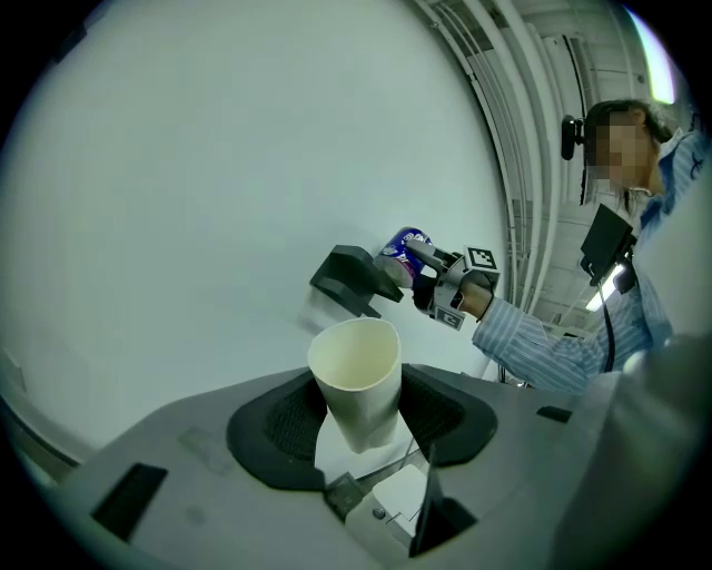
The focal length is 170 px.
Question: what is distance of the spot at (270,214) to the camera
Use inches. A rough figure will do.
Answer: 10 in

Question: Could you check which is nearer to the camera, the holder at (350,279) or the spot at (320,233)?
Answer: The spot at (320,233)

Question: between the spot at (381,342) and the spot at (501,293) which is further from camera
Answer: The spot at (501,293)

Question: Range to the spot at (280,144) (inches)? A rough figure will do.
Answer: 9 in

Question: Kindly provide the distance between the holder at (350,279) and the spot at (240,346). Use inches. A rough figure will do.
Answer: 11 in

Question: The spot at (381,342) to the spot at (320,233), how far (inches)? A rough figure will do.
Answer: 11 in

